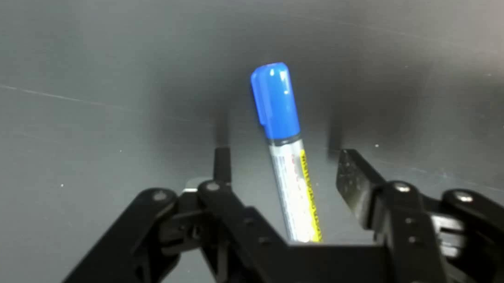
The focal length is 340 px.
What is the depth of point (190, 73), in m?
0.181
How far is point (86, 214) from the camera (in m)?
0.208
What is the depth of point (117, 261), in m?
0.087
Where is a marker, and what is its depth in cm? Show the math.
Location: (287, 154)
Edge pixels: (271, 157), (304, 150)
Size in the image = sqrt((304 - 271)**2 + (157 - 150)**2) = 34 px
Actual size ~ 1.7 cm
Depth = focal length * actual size / size in the image = 340 * 1.7 / 34 = 17.0 cm
